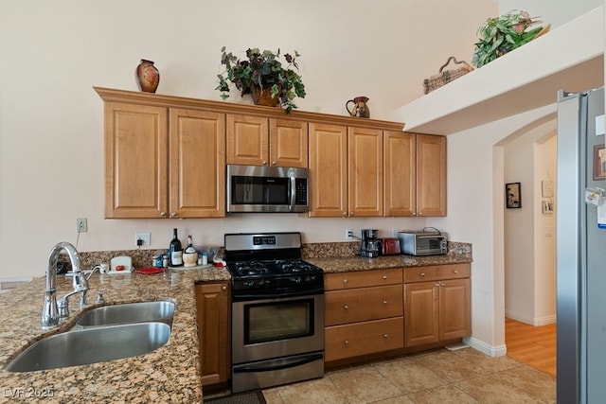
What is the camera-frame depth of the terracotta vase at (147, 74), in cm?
254.9
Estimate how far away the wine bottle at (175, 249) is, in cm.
269.7
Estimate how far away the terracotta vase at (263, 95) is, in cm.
284.6
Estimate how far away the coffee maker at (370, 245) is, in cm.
330.2
